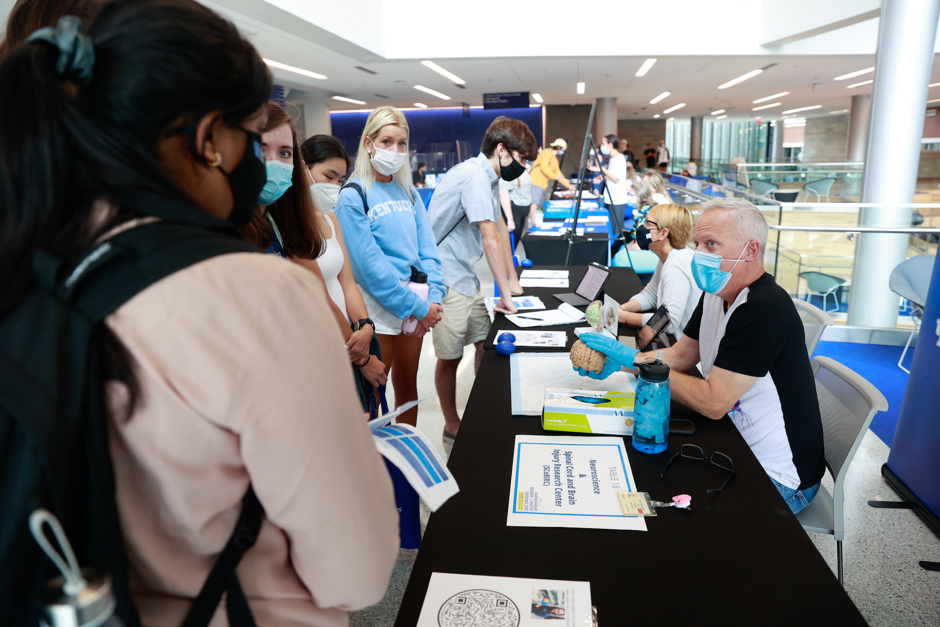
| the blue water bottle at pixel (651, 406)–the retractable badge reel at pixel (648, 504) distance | 0.8 ft. |
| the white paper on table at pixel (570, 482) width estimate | 0.9 ft. |
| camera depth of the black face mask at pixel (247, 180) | 2.9 ft. |
